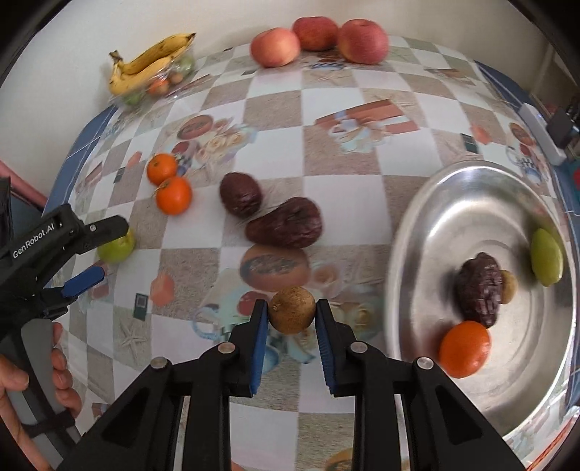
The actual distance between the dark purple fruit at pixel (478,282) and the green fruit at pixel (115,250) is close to 299 millimeters.
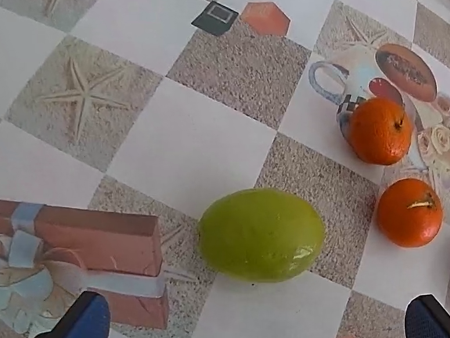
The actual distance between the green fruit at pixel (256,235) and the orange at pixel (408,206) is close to 80 millimeters.
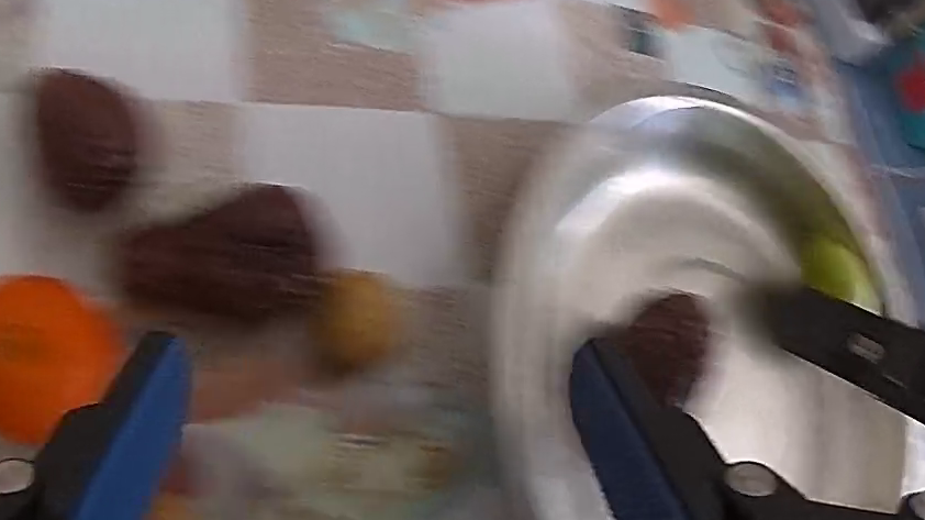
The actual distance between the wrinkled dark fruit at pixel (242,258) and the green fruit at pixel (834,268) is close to 242 millimeters.
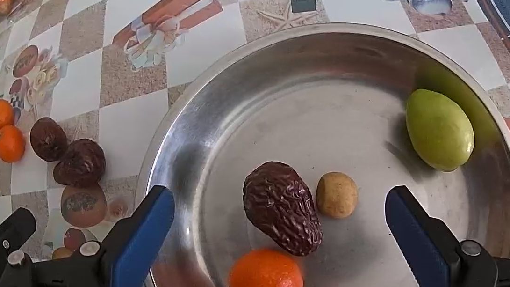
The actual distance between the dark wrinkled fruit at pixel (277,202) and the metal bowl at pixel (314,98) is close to 78 millimeters.
